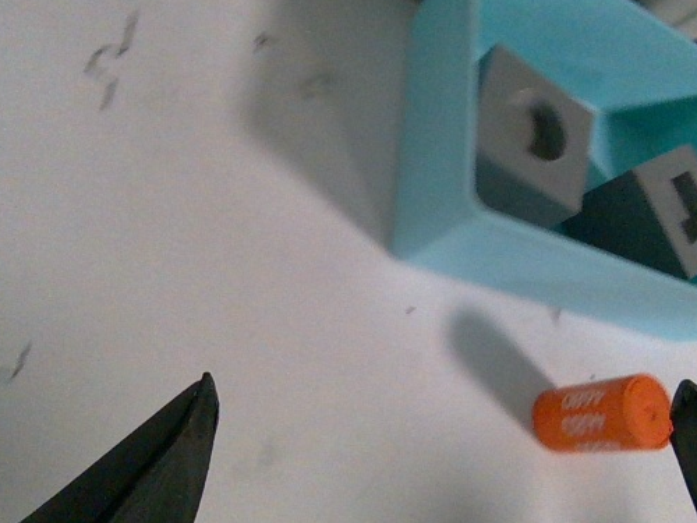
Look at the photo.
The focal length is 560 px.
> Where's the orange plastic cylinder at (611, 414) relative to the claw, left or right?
right
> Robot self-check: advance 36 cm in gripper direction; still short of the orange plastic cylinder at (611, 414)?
No
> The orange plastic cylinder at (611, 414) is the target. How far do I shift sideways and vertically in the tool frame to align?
Right 12.8 cm; down 17.1 cm
